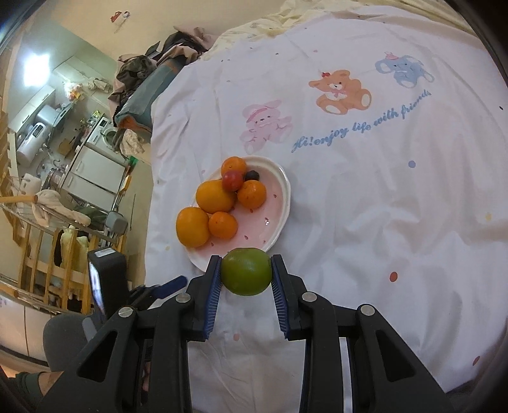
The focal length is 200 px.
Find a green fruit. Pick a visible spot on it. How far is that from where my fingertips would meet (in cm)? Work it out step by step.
Where the fingertips would meet: at (247, 265), depth: about 12.9 cm
Green fruit: at (246, 268), depth: about 10.5 cm
Forward = object depth - fingertip depth = 10.5 - 12.9 = -2.4 cm
Right of the fingertips: about -0.1 cm
Down from the fingertips: about -0.5 cm
Total distance = sqrt(forward^2 + right^2 + down^2) = sqrt((-2.4)^2 + (-0.1)^2 + (-0.5)^2) = 2.5 cm
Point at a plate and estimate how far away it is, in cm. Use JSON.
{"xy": [260, 227], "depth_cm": 28.3}
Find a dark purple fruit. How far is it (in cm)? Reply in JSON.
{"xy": [251, 175], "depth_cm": 30.9}
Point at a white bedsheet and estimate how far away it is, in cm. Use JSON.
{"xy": [406, 194], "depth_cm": 17.1}
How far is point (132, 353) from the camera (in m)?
0.048
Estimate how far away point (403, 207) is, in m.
0.171
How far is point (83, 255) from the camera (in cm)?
128.6
